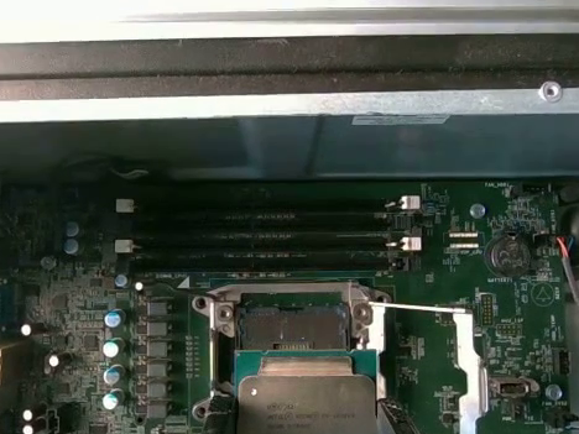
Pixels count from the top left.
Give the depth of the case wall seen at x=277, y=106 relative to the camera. 112 mm.
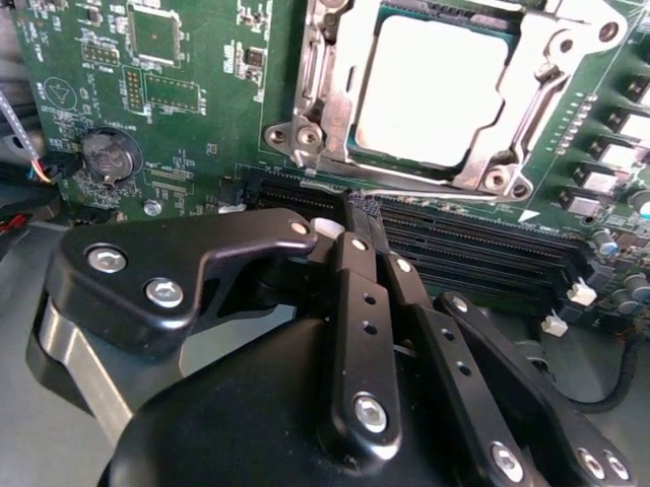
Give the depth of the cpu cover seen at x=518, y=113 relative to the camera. 130 mm.
